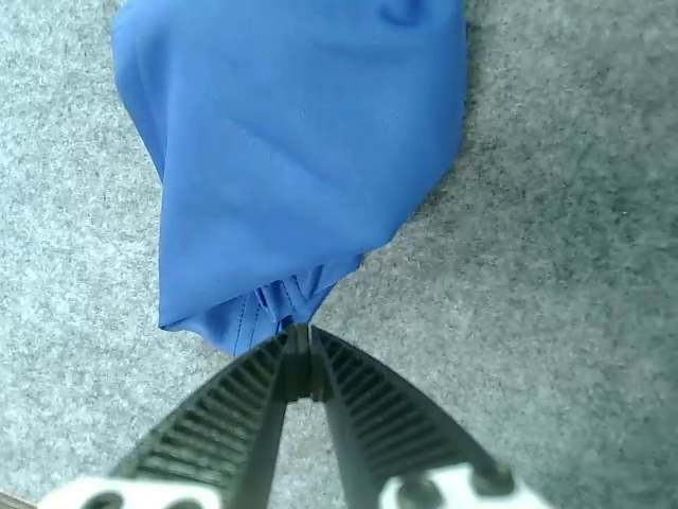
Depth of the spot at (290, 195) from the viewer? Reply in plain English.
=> Along the camera's viewing axis, the spot at (290, 195) is 6.9 inches out.
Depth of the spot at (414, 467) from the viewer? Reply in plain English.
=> Along the camera's viewing axis, the spot at (414, 467) is 3.2 inches out.
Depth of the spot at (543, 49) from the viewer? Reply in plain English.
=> Along the camera's viewing axis, the spot at (543, 49) is 8.1 inches out.
